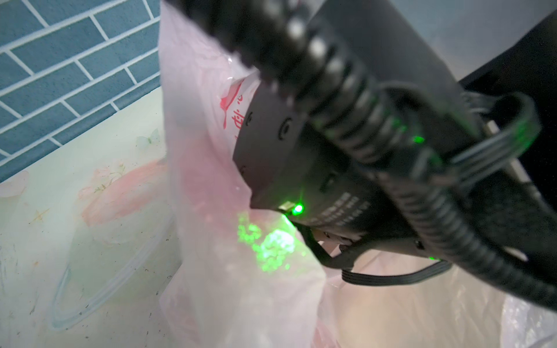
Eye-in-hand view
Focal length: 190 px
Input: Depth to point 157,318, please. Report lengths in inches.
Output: 9.3
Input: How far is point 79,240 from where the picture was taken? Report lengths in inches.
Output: 11.1
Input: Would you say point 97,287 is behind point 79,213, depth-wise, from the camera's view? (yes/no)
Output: no
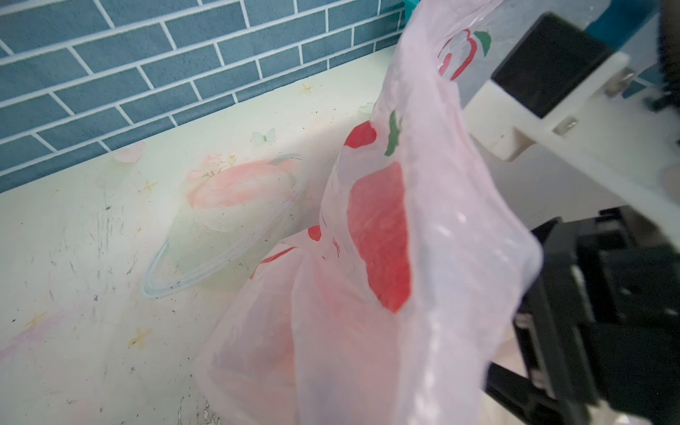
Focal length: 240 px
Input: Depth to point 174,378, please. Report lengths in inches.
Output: 9.6
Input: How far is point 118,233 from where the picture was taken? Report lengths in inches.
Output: 12.9
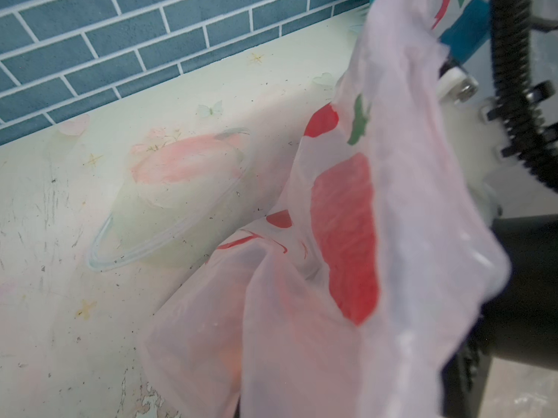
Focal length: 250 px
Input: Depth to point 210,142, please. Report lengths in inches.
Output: 14.8
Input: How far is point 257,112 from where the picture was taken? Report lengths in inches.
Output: 16.0
